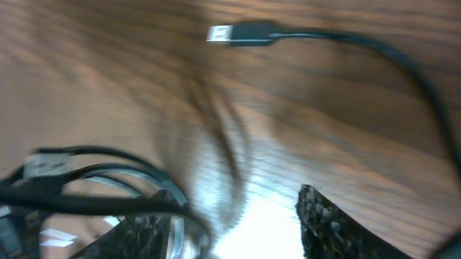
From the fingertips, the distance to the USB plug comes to 4 inches.
